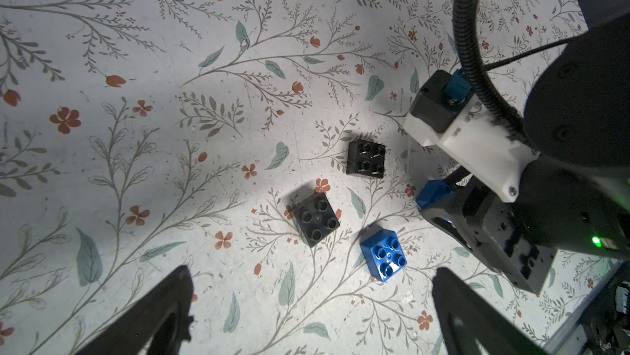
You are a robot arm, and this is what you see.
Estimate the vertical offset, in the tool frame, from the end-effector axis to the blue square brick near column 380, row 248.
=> It's 0.083 meters down.
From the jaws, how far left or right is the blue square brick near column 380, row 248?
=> Probably 0.055 meters to the right.
